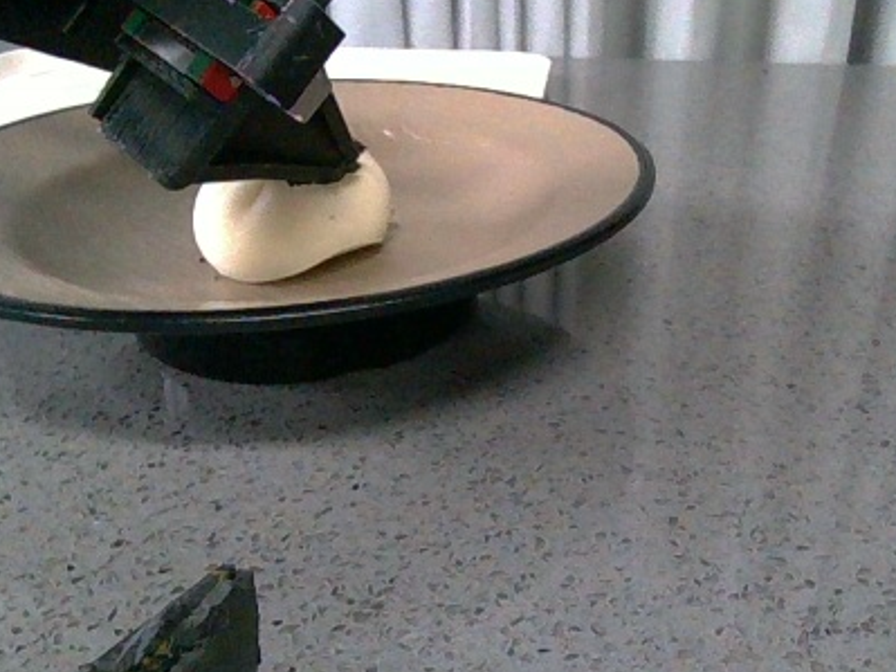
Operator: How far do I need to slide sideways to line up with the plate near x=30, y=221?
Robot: 15.9 centimetres to the left, roughly.
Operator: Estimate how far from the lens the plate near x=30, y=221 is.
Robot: Around 26.8 centimetres.
